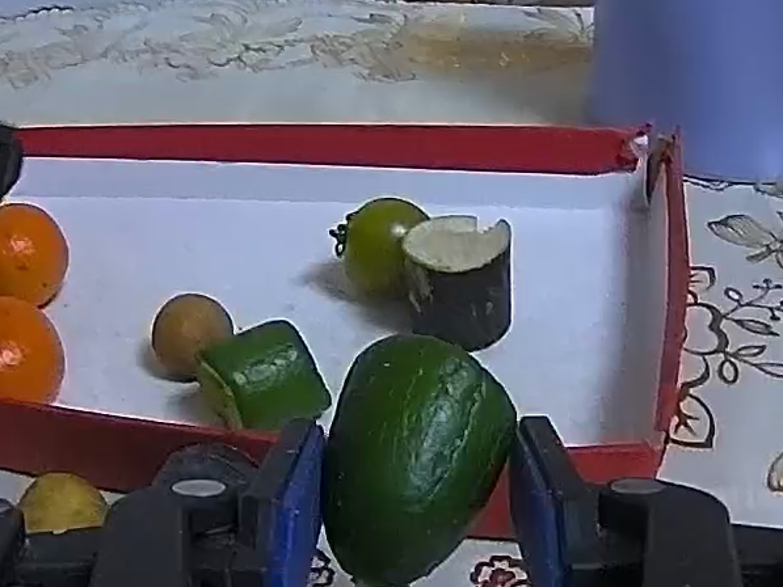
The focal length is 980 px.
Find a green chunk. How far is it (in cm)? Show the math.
Position in the image: (276, 378)
Opposite edges: (210, 406), (313, 359)
Span in pixels = sqrt((313 - 210)^2 + (406 - 359)^2) = 113 px
Actual span ≈ 3.3 cm
Distance = focal length * actual span / span in pixels = 980 * 3.3 / 113 = 28.6 cm
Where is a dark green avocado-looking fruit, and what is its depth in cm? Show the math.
Position in the image: (416, 463)
Opposite edges: (349, 573), (462, 347)
Span in pixels = sqrt((462 - 349)^2 + (573 - 347)^2) = 253 px
Actual span ≈ 3.7 cm
Distance = focal length * actual span / span in pixels = 980 * 3.7 / 253 = 14.3 cm
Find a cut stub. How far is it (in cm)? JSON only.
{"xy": [458, 282], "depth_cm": 30.3}
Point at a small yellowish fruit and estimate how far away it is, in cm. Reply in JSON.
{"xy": [62, 502], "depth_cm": 21.8}
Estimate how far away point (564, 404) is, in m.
0.29
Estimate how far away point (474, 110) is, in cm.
51.0
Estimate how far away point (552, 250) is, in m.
0.37
